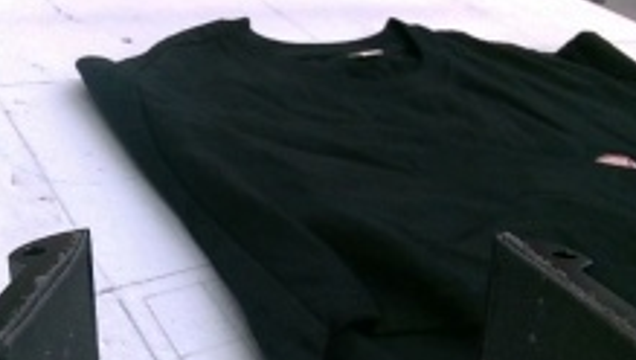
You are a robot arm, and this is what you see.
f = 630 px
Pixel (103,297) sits 17.5 centimeters from the camera.
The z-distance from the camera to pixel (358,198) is 23.8 centimeters.
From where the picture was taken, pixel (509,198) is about 27.8 centimeters away.
